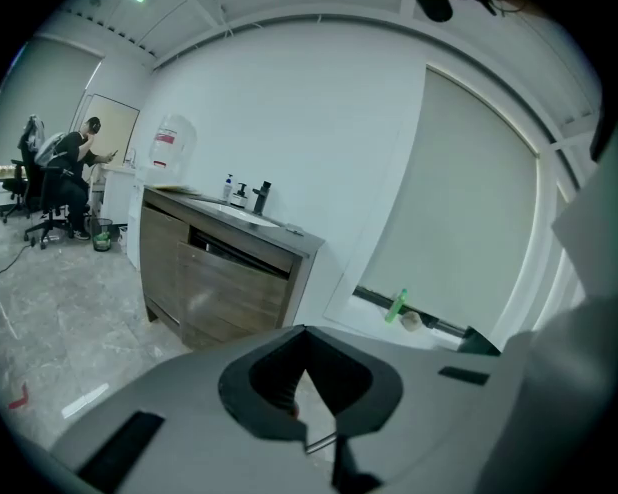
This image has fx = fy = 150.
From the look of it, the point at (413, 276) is 926 millimeters from the camera.
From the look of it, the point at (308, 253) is 358 millimeters from the camera.
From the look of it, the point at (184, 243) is 384 millimeters from the camera.
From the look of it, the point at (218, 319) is 414 millimeters from the camera.
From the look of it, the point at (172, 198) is 424 millimeters from the camera.
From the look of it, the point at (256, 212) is 809 millimeters from the camera.
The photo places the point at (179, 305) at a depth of 424 millimeters.
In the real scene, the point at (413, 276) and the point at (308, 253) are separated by 942 millimeters, point to point.
